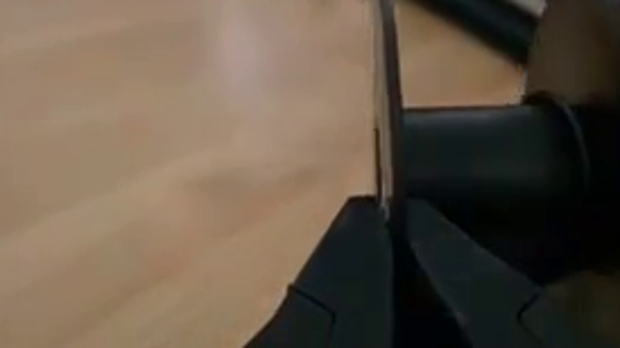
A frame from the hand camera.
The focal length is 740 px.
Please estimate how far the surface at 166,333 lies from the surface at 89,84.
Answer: It's about 134 mm.
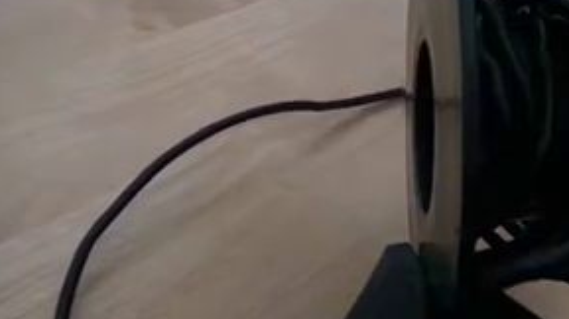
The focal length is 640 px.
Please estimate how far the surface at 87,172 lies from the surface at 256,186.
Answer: It's about 36 mm.
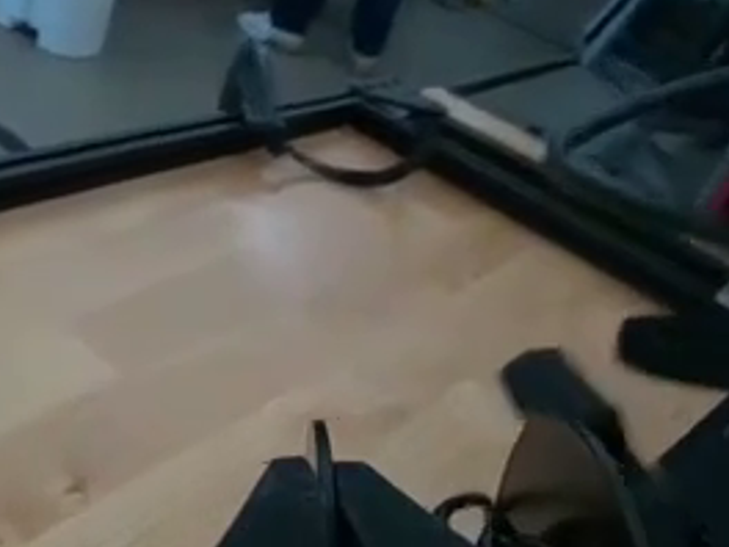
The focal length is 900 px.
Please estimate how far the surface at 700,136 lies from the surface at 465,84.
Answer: It's about 889 mm.
